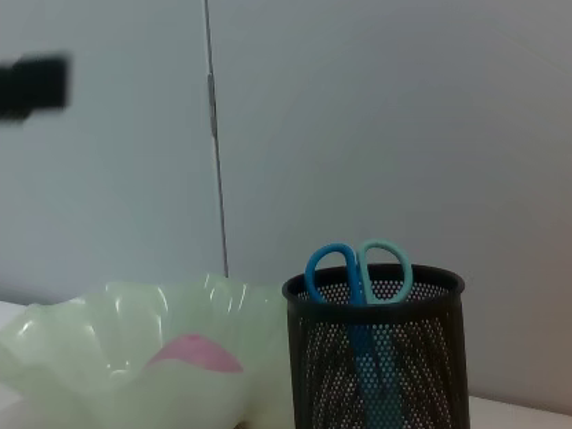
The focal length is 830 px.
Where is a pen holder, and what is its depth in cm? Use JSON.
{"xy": [396, 393], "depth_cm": 35.4}
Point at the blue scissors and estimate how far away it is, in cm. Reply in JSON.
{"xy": [373, 348], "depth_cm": 35.0}
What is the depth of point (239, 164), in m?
0.63
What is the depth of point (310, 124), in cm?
57.6
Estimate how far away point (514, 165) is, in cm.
48.0
